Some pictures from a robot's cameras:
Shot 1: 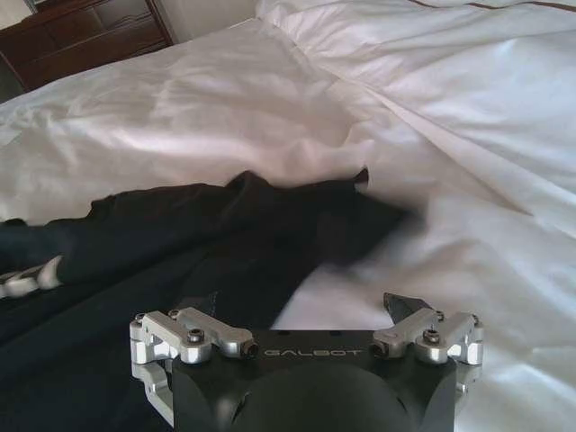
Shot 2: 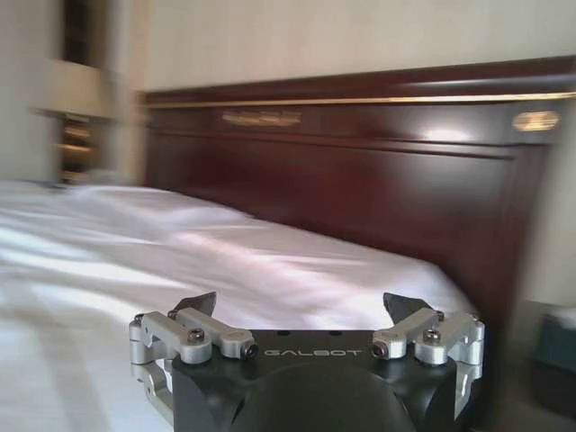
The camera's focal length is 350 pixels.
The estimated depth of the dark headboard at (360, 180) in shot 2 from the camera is 44.6 inches.
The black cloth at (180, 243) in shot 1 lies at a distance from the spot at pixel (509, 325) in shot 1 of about 9.0 inches.
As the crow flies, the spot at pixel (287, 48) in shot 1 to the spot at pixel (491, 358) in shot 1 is 29.0 inches.
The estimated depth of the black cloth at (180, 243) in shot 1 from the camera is 11.1 inches.
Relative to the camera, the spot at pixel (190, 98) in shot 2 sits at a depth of 65.9 inches.
